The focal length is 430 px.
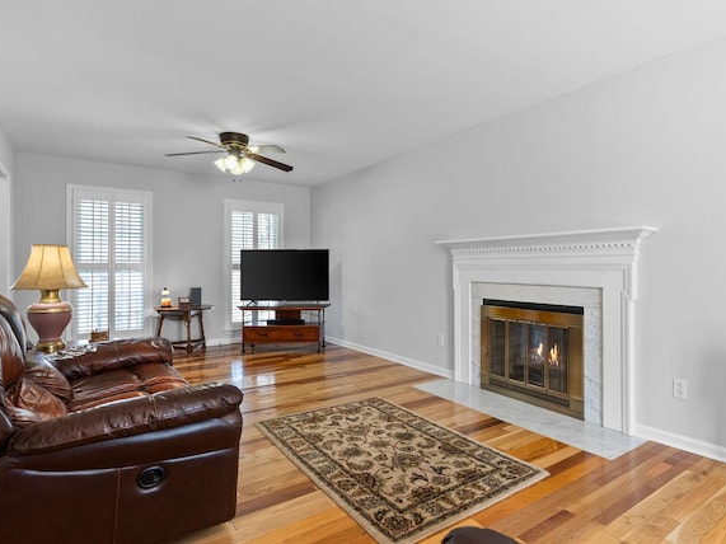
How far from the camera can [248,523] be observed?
2.03m

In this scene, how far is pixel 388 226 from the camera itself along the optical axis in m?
5.52

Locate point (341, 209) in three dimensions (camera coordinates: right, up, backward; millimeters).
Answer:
(-320, 952, -6543)

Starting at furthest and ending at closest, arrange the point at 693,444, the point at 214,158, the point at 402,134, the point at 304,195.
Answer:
1. the point at 304,195
2. the point at 214,158
3. the point at 402,134
4. the point at 693,444

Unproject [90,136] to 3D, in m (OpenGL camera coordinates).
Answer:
(-2.86, 1.43, -4.65)

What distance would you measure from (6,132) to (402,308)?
459 centimetres

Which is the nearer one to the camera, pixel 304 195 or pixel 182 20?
pixel 182 20

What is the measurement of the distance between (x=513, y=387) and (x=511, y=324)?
1.85 ft

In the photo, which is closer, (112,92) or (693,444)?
(693,444)

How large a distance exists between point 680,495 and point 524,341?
1.72 meters

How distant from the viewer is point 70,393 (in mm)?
2510

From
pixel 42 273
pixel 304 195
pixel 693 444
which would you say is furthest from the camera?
pixel 304 195

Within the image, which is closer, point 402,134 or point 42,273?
point 42,273

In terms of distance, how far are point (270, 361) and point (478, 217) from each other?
309cm

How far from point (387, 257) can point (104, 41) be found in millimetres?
3629

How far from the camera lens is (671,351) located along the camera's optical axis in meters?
2.83

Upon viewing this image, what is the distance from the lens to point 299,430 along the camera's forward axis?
3.13 m

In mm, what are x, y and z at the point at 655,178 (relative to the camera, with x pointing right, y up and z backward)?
(2013, 642, -2898)

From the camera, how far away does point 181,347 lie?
6.04 m

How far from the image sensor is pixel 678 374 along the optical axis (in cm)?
280

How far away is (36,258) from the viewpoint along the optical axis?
332cm

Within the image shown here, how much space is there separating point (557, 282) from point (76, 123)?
4.66 m

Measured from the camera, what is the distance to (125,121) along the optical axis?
4139 millimetres
